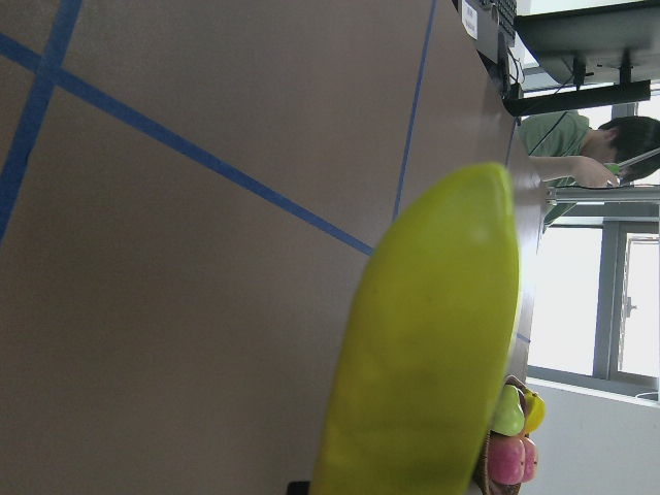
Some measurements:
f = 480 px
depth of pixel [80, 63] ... 26.1 cm
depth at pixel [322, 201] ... 45.0 cm
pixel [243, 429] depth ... 37.9 cm
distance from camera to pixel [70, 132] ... 25.8 cm
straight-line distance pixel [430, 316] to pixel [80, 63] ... 25.4 cm
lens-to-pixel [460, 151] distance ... 73.5 cm
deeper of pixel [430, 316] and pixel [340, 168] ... pixel [340, 168]
